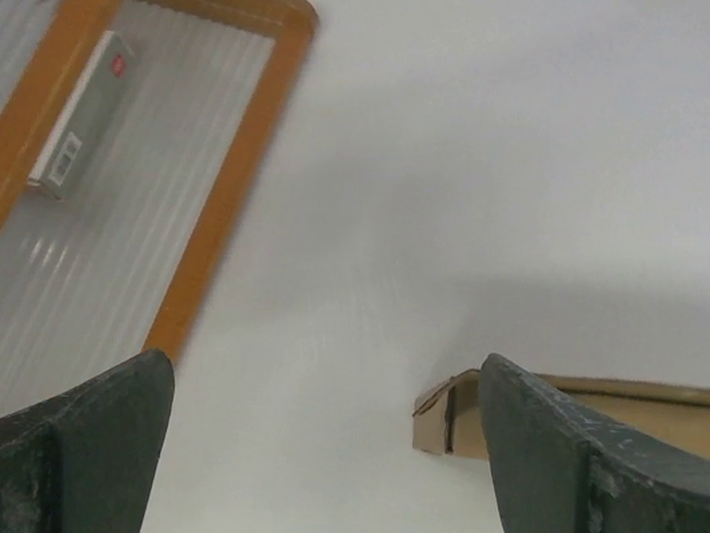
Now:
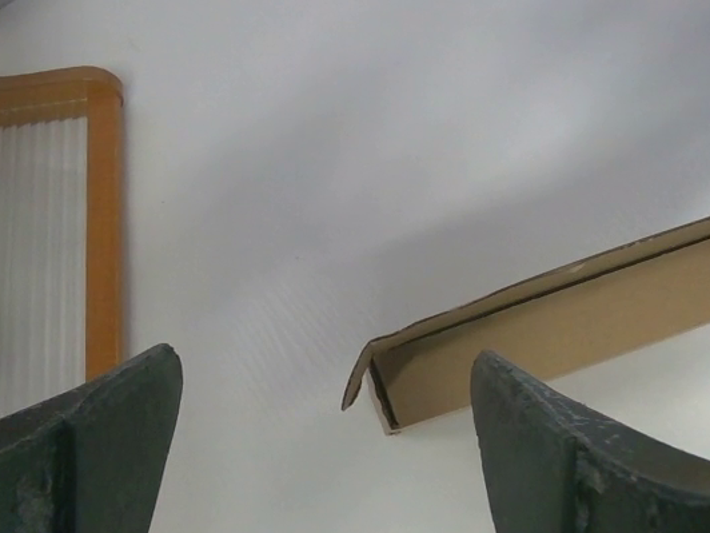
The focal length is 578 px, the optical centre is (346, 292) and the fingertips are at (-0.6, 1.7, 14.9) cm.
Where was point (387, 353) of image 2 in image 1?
[470, 384]
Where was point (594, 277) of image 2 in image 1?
[694, 405]
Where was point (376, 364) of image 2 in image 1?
[456, 391]
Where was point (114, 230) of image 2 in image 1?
[255, 153]
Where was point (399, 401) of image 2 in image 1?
[463, 431]
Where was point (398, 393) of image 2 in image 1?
[465, 424]
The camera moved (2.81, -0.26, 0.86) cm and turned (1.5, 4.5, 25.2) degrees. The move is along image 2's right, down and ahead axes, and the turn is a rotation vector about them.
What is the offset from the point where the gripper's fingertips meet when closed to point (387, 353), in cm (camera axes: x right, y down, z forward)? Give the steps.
Match in image 1: (470, 384)
Lens distortion: small
With the camera's turn undone = (470, 384) rotated by (-1.5, -4.5, -25.2) degrees = (455, 346)
Parallax in x = 455 − 387 = 68 px
Pixels from centre = 455 − 346 = 109 px
Depth = (focal length × move right − pixels from centre × move ahead) / parallax = (578 × 2.81 − 109 × 0.86) / 68 = (1624.18 − 93.74) / 68 = 1530.44 / 68 = 22.5 cm
Right of the camera = (x − centre x) × depth / focal length = (387 − 346) × 22.5 / 578 = 1.6 cm
Down from the camera = (y − centre y) × depth / focal length = (353 − 292) × 22.5 / 578 = 2.4 cm
From the fingertips = (right, down, depth) − fingertips = (1.6, 2.4, 22.5) − (-0.6, 1.7, 14.9) = (2.2, 0.7, 7.6) cm
Between the fingers? no
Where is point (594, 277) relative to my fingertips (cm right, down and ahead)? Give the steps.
Match in image 1: (694, 405)
Lens distortion: small
With the camera's turn undone = (694, 405) rotated by (-1.5, -4.5, -25.2) degrees = (654, 272)
Parallax in x = 654 − 594 = 60 px
Pixels from centre = 654 − 346 = 308 px
Depth = (focal length × move right − pixels from centre × move ahead) / parallax = (578 × 2.81 − 308 × 0.86) / 60 = (1624.18 − 264.88) / 60 = 1359.3 / 60 = 22.7 cm
Right of the camera = (x − centre x) × depth / focal length = (594 − 346) × 22.7 / 578 = 9.7 cm
Down from the camera = (y − centre y) × depth / focal length = (277 − 292) × 22.7 / 578 = -0.6 cm
From the fingertips = (right, down, depth) − fingertips = (9.7, -0.6, 22.7) − (-0.6, 1.7, 14.9) = (10.3, -2.3, 7.8) cm
Between the fingers? no
